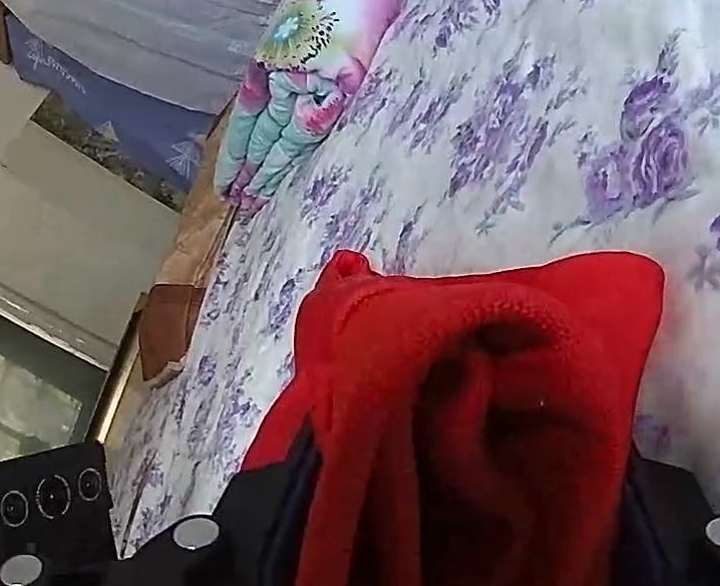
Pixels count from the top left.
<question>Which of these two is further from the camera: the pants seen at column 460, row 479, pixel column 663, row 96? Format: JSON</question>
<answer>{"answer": "pixel column 663, row 96"}</answer>
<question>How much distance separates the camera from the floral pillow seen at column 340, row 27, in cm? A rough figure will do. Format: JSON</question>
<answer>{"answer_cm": 53}</answer>
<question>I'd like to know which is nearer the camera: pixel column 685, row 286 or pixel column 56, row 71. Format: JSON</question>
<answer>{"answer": "pixel column 685, row 286"}</answer>
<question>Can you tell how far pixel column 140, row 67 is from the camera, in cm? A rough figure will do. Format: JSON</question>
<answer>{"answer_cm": 126}</answer>
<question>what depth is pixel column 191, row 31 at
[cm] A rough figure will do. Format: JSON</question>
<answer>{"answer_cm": 113}</answer>
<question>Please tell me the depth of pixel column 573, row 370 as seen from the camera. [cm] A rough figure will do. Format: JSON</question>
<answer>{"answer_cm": 9}</answer>
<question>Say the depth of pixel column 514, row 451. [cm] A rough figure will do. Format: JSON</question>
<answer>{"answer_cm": 9}</answer>
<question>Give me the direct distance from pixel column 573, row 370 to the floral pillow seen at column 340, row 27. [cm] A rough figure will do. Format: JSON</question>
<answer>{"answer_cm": 51}</answer>
